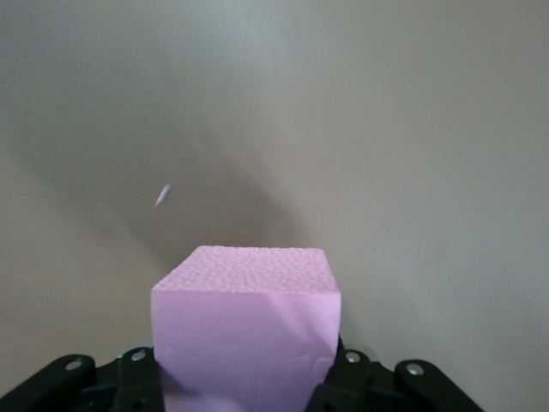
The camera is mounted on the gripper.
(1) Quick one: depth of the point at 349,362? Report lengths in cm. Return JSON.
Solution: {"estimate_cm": 11.1}
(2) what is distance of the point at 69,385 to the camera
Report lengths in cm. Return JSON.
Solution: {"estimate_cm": 9.7}
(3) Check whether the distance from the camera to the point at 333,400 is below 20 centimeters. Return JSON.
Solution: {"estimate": true}
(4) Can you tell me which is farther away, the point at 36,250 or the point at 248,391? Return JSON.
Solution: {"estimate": "point at 36,250"}
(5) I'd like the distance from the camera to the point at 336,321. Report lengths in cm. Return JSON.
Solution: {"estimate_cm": 10.2}
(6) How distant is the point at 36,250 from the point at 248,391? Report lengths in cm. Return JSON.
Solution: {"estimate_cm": 19.9}
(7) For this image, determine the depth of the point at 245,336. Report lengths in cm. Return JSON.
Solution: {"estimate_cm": 10.2}
